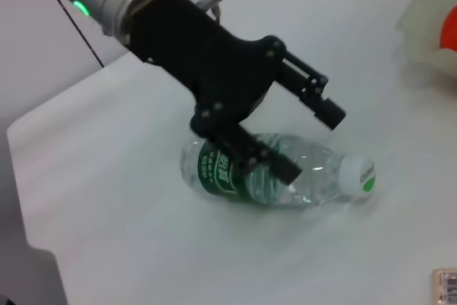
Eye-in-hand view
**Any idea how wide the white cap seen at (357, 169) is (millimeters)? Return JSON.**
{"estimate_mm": 27}

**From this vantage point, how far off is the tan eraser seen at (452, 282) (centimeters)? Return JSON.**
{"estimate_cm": 30.6}

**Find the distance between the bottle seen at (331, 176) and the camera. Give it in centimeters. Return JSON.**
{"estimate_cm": 38.7}

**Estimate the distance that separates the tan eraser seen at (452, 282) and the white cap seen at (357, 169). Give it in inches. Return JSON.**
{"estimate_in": 4.2}

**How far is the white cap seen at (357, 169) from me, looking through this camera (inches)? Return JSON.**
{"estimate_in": 14.8}

